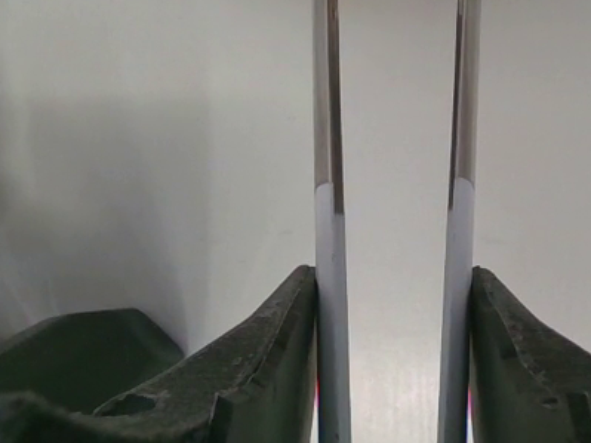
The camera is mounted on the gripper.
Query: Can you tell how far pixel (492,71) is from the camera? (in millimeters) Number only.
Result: 239
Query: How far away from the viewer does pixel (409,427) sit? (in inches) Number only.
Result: 11.4
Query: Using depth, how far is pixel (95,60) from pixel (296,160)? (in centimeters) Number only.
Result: 9.8
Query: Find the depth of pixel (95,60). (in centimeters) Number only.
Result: 29.0
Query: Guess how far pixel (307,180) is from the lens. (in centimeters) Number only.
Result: 27.5
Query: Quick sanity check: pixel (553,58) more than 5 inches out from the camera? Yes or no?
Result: yes
